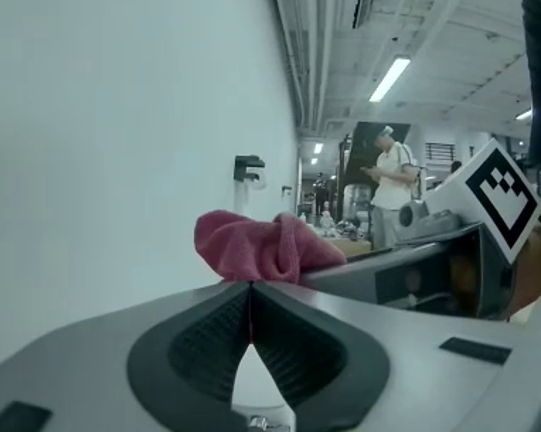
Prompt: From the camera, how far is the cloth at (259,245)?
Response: Around 4.9 inches.

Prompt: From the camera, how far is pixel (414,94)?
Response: Around 111.2 inches.

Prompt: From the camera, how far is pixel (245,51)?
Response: Around 31.6 inches.

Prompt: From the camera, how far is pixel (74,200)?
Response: Around 8.5 inches.

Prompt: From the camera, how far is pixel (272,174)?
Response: Around 66.4 inches.

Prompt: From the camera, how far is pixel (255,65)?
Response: Around 38.1 inches.

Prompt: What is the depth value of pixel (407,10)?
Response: Depth: 53.7 inches.

